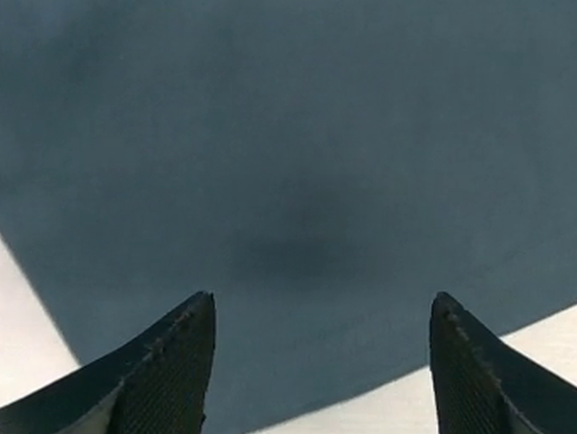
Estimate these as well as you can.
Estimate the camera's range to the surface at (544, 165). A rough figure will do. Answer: roughly 19 cm
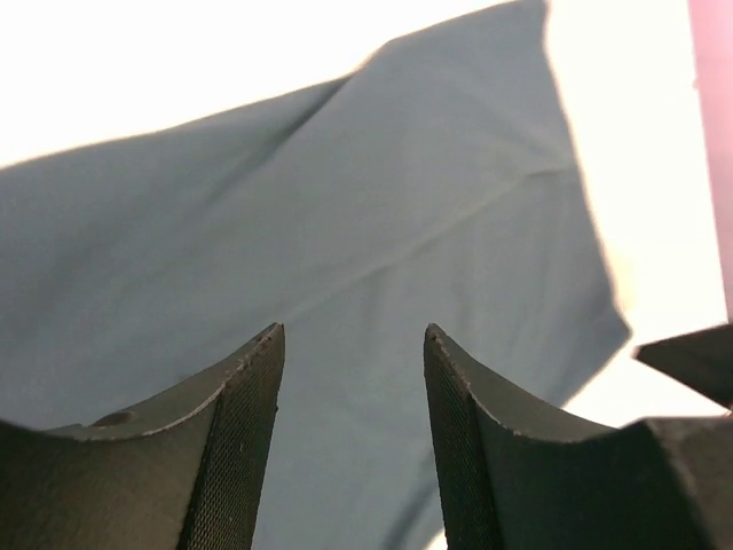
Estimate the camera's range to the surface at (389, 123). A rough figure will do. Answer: roughly 30 cm
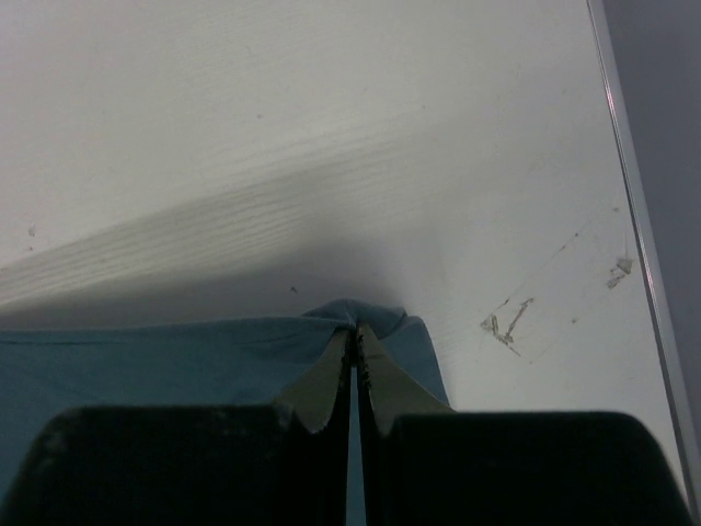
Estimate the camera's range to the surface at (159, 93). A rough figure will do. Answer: roughly 22 cm
